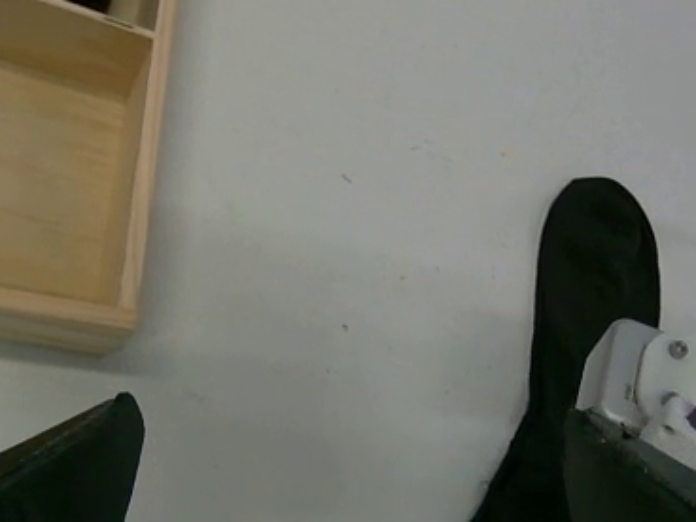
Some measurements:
### If the left half of the photo were blacked out, could you still see the sock near [598, 261]?
Yes.

### After mirroring the image left-to-right, is the sock near [598, 261] on the right or left side?
Left.

